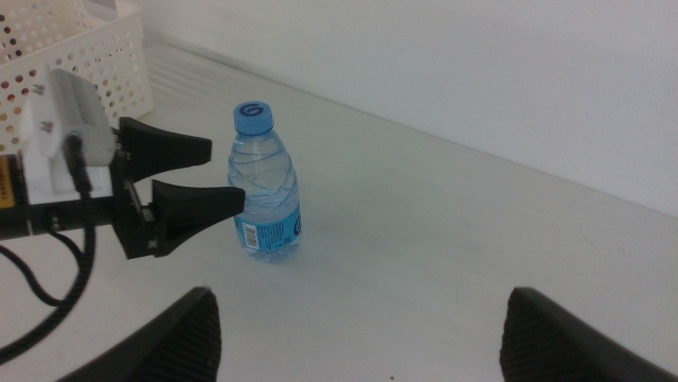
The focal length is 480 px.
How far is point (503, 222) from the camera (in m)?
0.531
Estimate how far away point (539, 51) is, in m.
0.516
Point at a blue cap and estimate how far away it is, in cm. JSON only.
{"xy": [252, 115], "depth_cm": 39.2}
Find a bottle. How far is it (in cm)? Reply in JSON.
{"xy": [262, 174], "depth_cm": 41.5}
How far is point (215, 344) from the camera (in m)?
0.115
